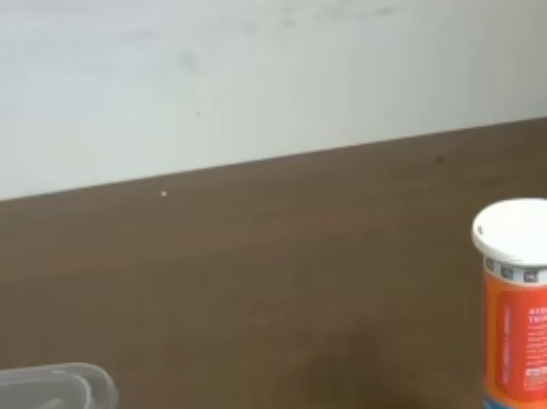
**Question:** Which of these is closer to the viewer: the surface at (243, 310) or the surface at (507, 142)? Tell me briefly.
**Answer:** Looks like the surface at (243, 310).

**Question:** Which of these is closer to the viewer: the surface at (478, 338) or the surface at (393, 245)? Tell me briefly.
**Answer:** Looks like the surface at (478, 338).

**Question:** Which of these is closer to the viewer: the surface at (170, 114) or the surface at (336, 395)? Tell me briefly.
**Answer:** Looks like the surface at (336, 395).

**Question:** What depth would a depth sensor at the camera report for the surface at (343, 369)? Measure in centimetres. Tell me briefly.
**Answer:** Close to 36.4 cm.

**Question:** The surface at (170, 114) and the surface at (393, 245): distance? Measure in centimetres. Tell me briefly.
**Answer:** Roughly 25.3 cm in a straight line.

